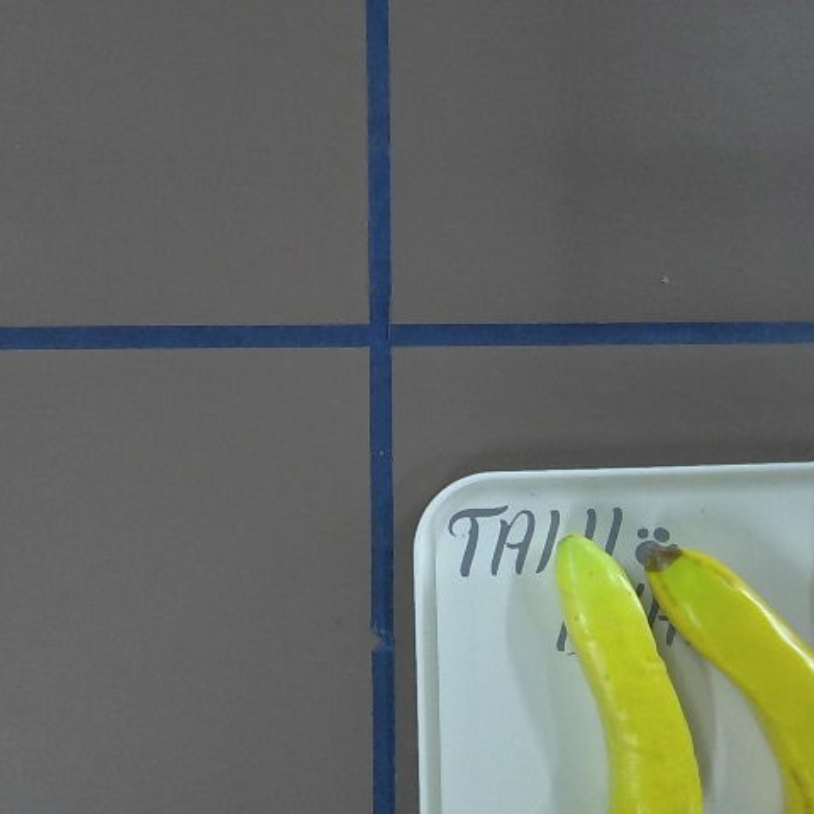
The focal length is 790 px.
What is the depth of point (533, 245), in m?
0.349
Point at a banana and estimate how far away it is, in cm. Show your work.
Pixel: (648, 736)
Edge pixels: (588, 684), (666, 666)
Span in pixels = √((666 − 588)² + (684 − 666)²) = 80 px
Real span ≈ 3.2 cm
Depth = focal length × real span ÷ span in pixels = 790 × 3.2 ÷ 80 = 31.6 cm
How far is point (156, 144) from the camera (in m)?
0.339
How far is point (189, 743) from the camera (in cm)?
35.1
